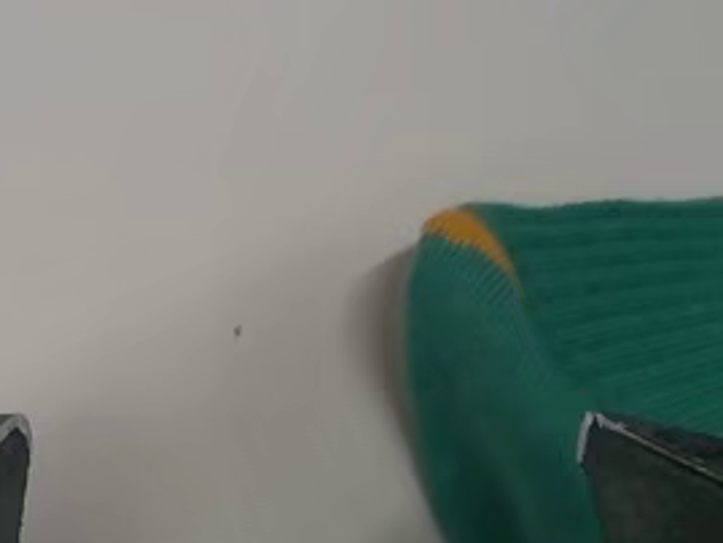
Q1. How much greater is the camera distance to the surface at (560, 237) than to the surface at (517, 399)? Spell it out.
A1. Twenty-four millimetres.

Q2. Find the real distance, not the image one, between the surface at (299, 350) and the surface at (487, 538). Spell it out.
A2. Thirty-four millimetres.

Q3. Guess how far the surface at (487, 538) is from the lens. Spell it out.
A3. One hundred twenty-one millimetres.

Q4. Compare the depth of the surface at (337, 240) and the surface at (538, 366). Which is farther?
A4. The surface at (337, 240).

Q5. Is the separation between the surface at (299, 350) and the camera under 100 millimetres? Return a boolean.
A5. False

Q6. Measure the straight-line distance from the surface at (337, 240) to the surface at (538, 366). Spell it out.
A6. Thirty-six millimetres.

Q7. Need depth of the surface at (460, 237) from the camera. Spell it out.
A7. One hundred thirty-seven millimetres.

